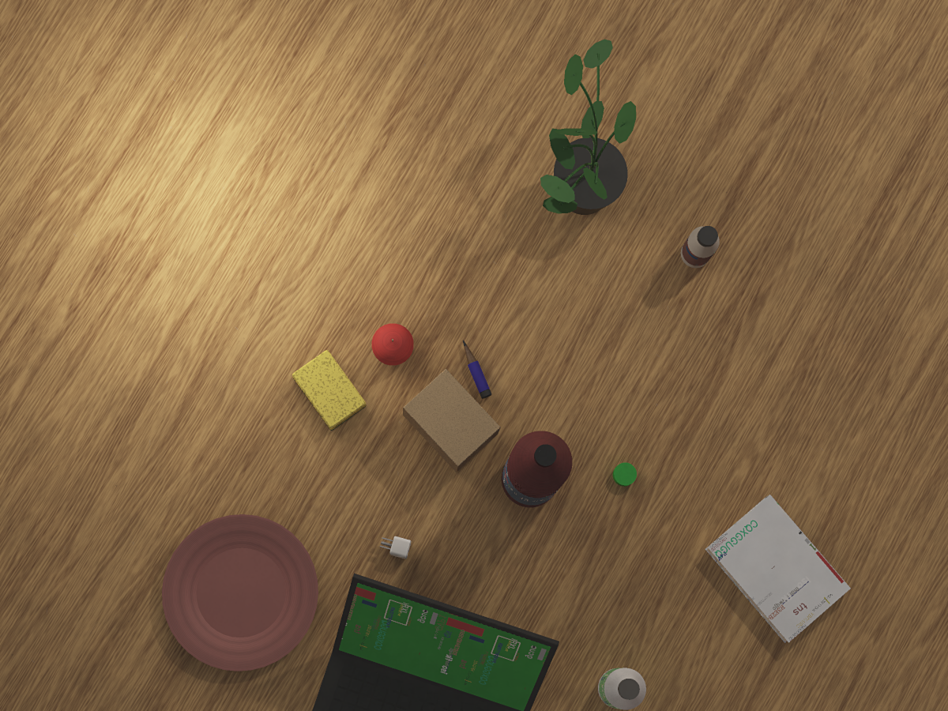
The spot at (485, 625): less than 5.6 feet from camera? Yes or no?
No.

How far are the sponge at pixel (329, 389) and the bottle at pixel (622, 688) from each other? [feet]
2.1 feet.

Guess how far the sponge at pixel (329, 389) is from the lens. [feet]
9.1 feet.

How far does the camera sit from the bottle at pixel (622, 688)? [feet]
8.5 feet.

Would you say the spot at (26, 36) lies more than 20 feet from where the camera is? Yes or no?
No.

